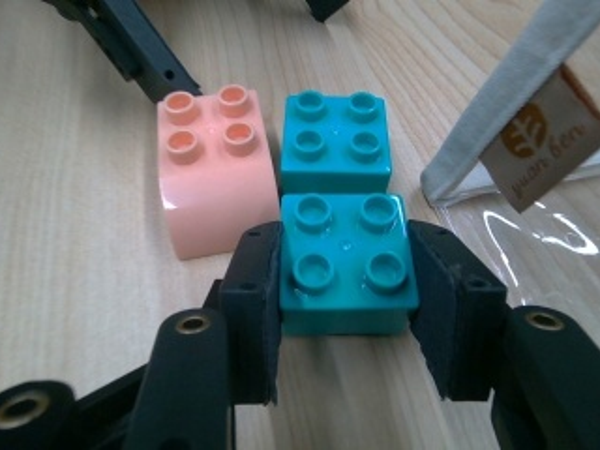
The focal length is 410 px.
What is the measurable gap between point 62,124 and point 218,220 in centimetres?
8.2

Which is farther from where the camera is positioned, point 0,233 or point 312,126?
point 0,233

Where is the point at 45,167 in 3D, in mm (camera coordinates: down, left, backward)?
(-19, 86, -140)

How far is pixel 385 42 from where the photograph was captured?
0.588 ft

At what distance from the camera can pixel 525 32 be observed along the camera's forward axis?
0.080 metres

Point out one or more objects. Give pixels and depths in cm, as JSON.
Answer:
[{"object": "pink brick", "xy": [214, 169], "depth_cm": 11.2}, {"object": "teal brick", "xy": [345, 269], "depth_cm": 8.4}]

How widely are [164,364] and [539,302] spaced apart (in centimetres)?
10.0

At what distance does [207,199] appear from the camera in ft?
0.363

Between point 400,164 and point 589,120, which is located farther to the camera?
point 400,164

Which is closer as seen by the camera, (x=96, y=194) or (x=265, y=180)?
(x=265, y=180)

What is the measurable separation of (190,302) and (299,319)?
42 mm

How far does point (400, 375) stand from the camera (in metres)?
0.101

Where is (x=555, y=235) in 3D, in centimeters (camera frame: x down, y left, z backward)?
(0.3, -7.8, -12.1)

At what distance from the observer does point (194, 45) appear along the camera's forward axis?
17.9 cm

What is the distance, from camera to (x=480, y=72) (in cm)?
16.7

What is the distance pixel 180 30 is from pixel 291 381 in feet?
0.524

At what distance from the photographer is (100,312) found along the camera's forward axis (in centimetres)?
11.2

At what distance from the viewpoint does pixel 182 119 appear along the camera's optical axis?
0.122 m
